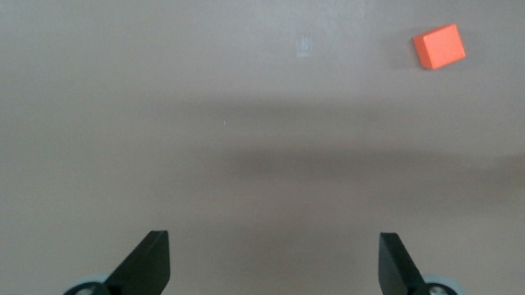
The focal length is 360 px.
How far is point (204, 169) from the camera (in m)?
0.578
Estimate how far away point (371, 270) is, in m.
0.605
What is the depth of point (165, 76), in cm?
55.4
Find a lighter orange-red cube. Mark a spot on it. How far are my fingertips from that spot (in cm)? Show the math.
Where the fingertips would meet: at (275, 240), depth: about 16.4 cm
Lighter orange-red cube: at (438, 46), depth: about 49.6 cm
Ahead = object depth - fingertip depth = 49.6 - 16.4 = 33.2 cm
Right of the fingertips: about 20.7 cm
Down from the fingertips: about -14.4 cm
Distance = sqrt(ahead^2 + right^2 + down^2) = sqrt(33.2^2 + 20.7^2 + (-14.4)^2) = 41.7 cm
